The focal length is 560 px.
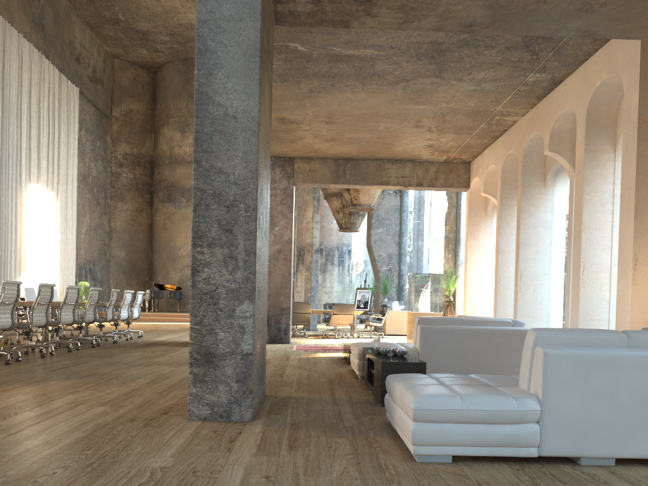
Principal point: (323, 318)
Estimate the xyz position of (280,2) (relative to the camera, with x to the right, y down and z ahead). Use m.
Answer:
(-0.36, -2.56, 4.51)

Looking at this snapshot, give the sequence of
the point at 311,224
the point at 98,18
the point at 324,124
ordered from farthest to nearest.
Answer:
1. the point at 98,18
2. the point at 311,224
3. the point at 324,124

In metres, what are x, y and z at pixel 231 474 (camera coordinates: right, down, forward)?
(-0.44, 0.74, 2.63)

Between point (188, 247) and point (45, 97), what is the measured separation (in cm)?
831

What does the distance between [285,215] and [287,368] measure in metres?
5.19

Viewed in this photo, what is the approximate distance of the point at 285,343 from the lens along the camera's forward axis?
454 inches

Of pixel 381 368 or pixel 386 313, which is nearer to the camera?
pixel 381 368

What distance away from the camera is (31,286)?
17.6 m

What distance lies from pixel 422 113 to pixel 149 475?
7616 millimetres

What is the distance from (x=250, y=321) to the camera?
3825 mm

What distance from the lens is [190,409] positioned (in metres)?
3.83

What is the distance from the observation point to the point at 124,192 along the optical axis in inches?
989

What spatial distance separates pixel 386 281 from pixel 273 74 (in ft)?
34.1

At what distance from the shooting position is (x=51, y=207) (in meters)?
18.9

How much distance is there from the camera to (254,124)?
3.80 metres

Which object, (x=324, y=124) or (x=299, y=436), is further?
(x=324, y=124)

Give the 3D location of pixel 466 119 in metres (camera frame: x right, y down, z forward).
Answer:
(2.27, -3.18, 8.89)

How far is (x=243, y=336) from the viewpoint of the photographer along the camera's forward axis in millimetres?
3827

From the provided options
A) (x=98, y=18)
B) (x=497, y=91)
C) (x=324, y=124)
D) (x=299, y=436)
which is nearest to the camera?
(x=299, y=436)

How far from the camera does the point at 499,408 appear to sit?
2899mm

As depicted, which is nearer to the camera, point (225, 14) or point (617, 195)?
point (225, 14)

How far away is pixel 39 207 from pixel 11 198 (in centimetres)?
161

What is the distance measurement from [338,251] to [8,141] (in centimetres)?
1341
